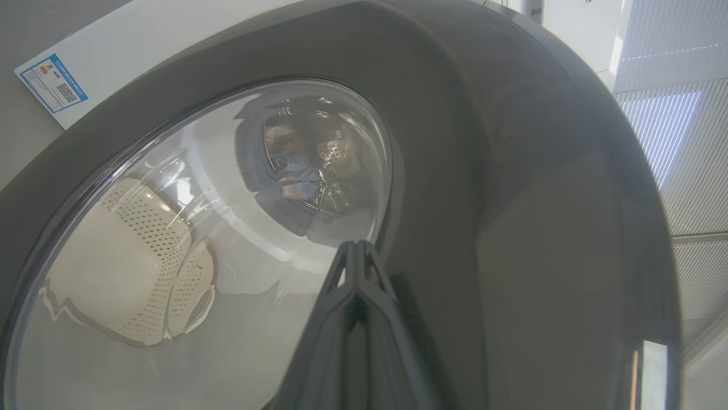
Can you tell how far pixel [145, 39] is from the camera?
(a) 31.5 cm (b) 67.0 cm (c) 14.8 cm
(a) 31.5 cm
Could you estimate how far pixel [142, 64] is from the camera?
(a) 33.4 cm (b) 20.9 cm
(a) 33.4 cm
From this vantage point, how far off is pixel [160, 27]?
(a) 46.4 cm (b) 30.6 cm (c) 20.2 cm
(b) 30.6 cm
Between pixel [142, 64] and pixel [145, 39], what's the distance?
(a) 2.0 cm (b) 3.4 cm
(b) 3.4 cm
